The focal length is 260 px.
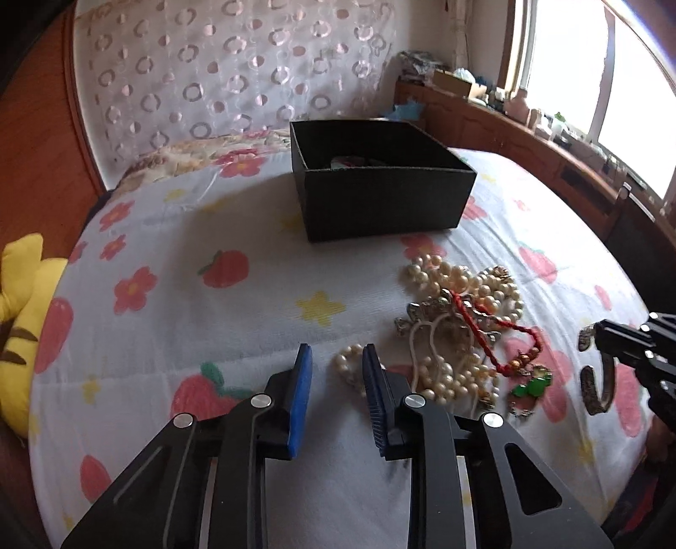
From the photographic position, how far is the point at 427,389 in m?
0.117

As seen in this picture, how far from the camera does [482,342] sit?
0.113 m

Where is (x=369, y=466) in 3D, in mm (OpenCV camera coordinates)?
(15, 81, 97)

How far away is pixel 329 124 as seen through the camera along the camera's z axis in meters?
0.223

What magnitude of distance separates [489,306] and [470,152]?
1.126 feet

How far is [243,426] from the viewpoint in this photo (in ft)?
0.209

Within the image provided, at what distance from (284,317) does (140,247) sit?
0.157 metres

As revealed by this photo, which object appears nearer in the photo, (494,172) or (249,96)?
(494,172)

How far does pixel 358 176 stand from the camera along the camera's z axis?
147 millimetres

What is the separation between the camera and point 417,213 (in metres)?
0.181

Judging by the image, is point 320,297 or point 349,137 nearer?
point 320,297

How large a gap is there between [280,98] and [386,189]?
1.966 meters

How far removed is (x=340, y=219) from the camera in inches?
6.77

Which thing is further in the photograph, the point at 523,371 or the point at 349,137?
the point at 349,137

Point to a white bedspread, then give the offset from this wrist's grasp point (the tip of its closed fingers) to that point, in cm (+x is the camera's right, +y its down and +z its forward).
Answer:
[237,321], offset (-5.8, -1.5, 1.1)

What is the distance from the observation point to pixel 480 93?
1186mm

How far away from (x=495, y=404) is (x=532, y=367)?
4.2 cm

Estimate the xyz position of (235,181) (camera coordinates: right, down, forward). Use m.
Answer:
(-0.107, -0.112, 0.244)
